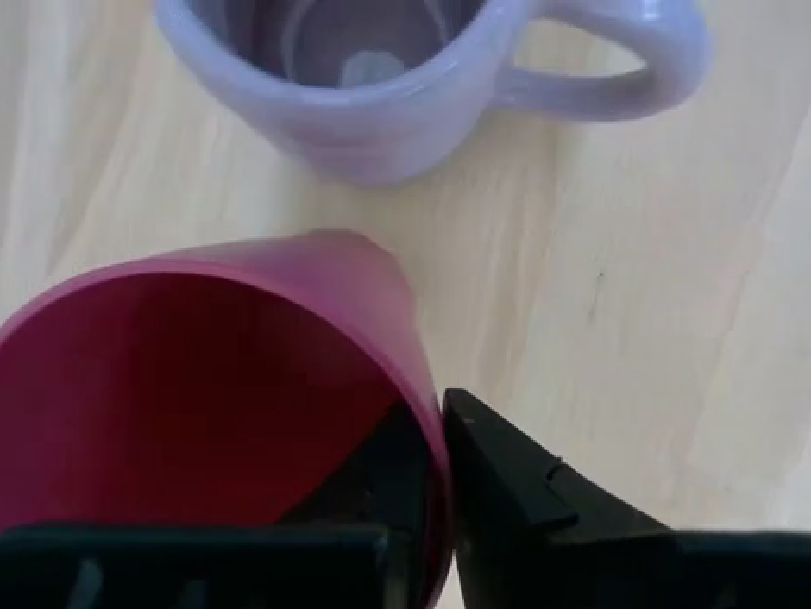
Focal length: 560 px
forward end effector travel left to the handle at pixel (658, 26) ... 0.030 m.
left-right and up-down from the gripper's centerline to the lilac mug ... Left: 0.019 m / up: 0.056 m.
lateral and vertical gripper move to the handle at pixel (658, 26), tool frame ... Right: 0.047 m / up: 0.073 m.
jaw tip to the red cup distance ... 0.072 m.
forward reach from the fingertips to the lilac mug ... 0.018 m.
